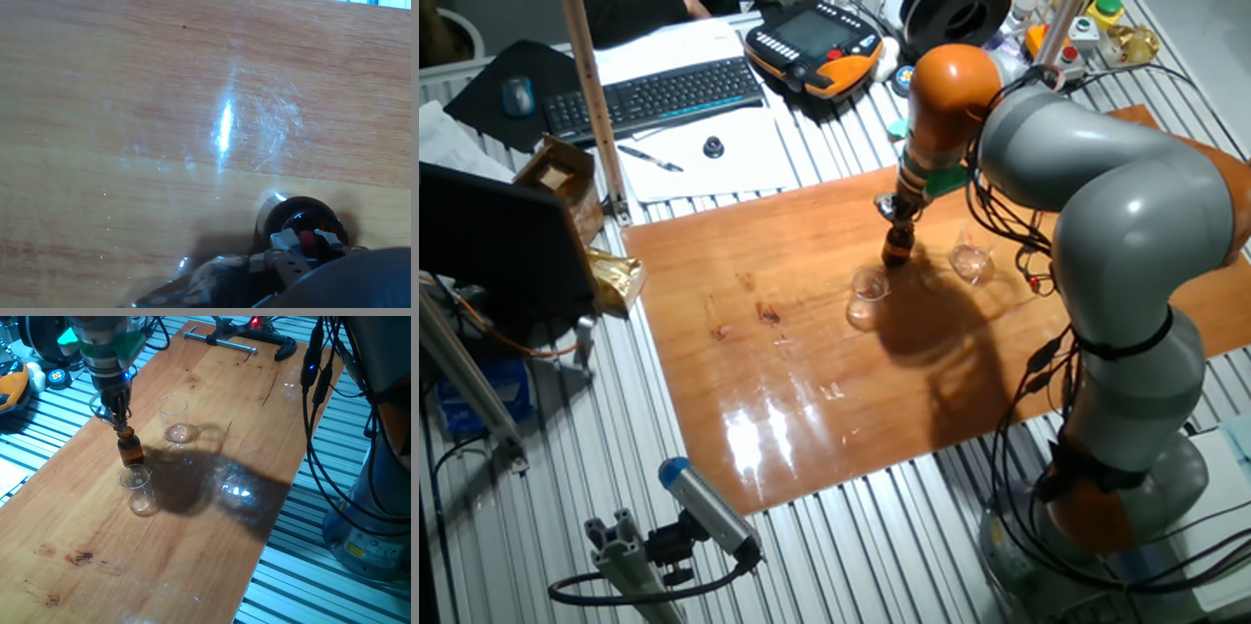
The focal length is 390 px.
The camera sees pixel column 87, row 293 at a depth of 339 mm.
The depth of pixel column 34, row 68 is 355 mm.
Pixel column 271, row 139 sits 340 mm from the camera.
